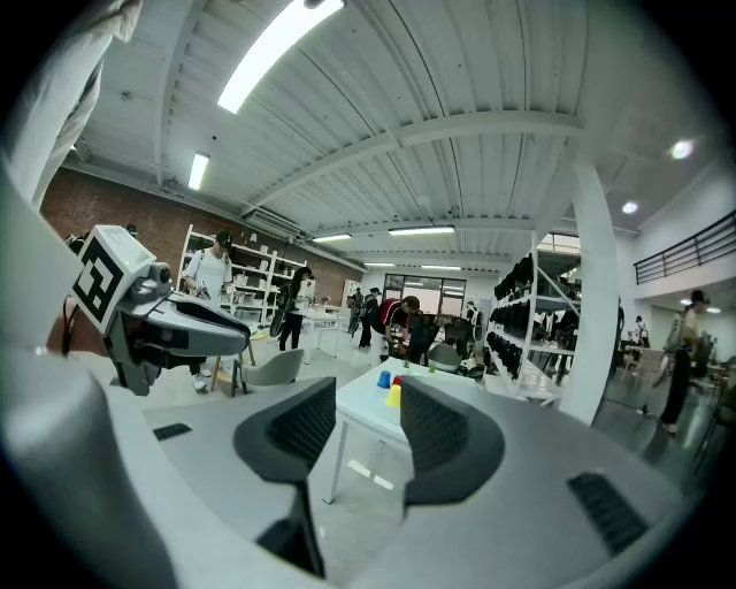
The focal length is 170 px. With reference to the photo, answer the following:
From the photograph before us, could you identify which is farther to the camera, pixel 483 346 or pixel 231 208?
pixel 483 346

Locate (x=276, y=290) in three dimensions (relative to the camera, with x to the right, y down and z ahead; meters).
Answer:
(-2.297, -0.019, 4.065)

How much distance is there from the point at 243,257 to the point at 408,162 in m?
3.955

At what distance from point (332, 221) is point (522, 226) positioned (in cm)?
378.1

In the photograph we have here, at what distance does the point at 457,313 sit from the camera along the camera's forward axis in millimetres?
5268

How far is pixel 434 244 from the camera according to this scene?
13.800 feet

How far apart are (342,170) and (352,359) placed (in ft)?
10.609

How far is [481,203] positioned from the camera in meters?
2.196

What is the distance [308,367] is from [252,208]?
11.303ft

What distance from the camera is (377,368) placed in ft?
3.543

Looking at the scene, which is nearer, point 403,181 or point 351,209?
point 403,181

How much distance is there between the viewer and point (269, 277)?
153.69 inches

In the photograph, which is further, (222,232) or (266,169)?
(266,169)

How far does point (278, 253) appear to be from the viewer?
4.377 m

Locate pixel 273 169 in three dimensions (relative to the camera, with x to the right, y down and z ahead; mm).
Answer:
(-1446, -1859, 2128)

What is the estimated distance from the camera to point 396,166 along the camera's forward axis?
1920 mm

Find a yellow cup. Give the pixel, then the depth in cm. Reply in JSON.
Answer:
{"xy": [395, 396], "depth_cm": 66.0}

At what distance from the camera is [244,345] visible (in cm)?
15.6
